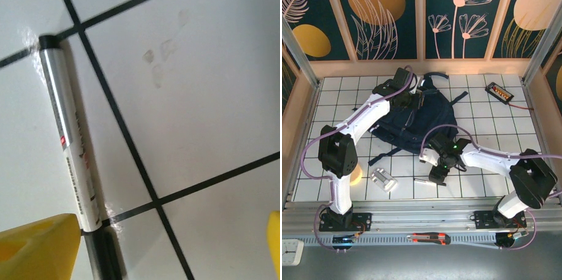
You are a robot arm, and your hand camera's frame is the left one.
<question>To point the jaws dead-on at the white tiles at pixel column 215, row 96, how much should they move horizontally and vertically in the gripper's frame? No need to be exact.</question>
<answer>For the TCP to aim directly at the white tiles at pixel column 215, row 96, the required in-plane correction is 23 millimetres to the right and 35 millimetres up.</answer>
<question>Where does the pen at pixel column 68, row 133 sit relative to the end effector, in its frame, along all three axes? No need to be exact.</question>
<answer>The move that takes the tool tip to the pen at pixel column 68, row 133, in its own frame, is 52 millimetres to the left, 19 millimetres up and 41 millimetres forward.</answer>
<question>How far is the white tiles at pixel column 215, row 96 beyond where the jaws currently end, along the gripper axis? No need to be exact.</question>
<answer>The approach-axis offset between the TCP and the white tiles at pixel column 215, row 96 is 51 millimetres.</answer>
